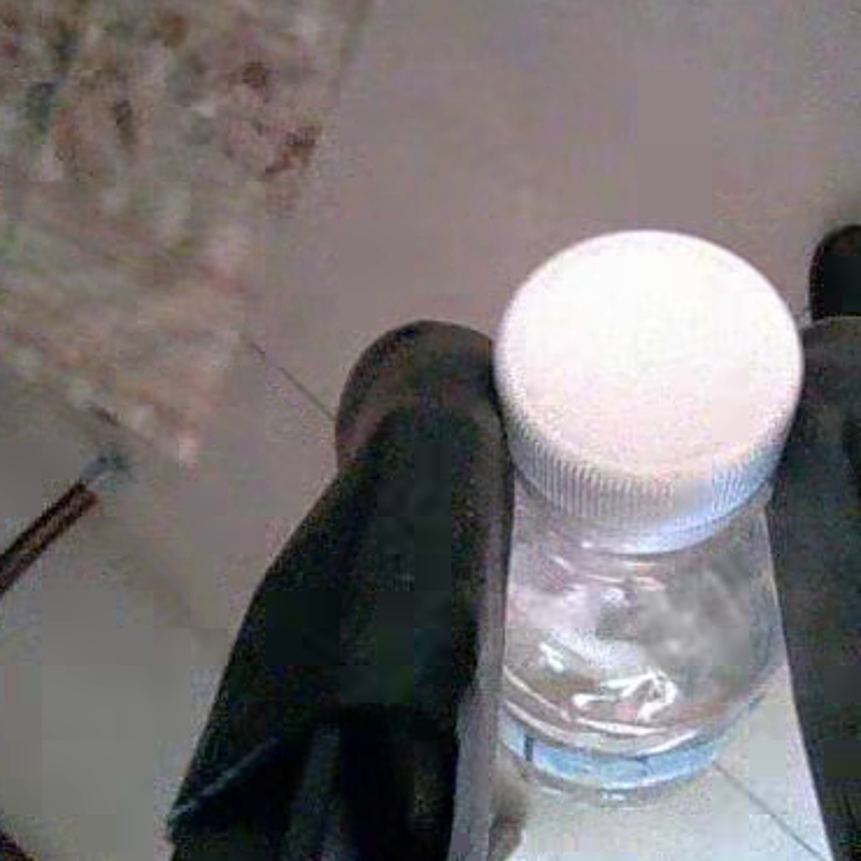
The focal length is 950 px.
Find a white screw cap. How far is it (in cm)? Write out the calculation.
Location: (648, 352)
Edges: (535, 271), (754, 490)
Size in the image = sqrt((754 - 535)**2 + (490 - 271)**2) = 310 px
Physical size ~ 2.9 cm
Distance from the camera = focal length * physical size / size in the image = 950 * 2.9 / 310 = 8.9 cm
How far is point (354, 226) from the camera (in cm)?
69.9
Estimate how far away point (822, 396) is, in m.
0.09
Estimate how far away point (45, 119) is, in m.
0.73
